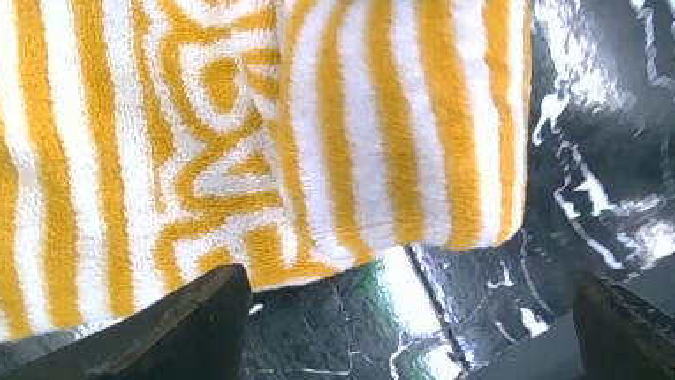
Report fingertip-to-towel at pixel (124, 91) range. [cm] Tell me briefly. Close to 11.9 cm.
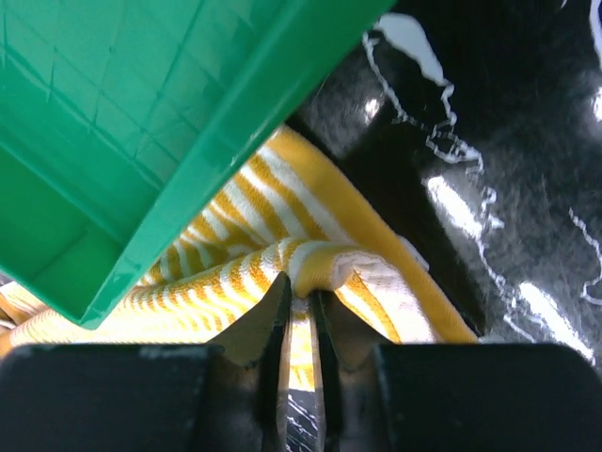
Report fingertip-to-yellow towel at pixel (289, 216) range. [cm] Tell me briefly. Close to 3.4 cm.
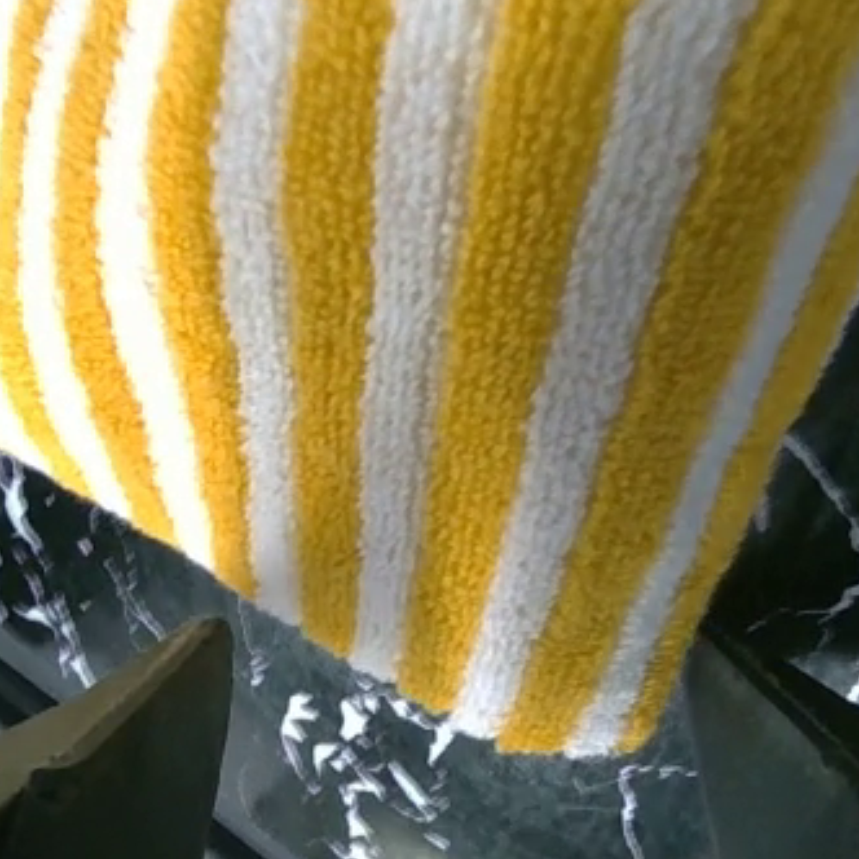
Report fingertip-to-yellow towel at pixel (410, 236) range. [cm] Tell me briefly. Close to 7.1 cm.
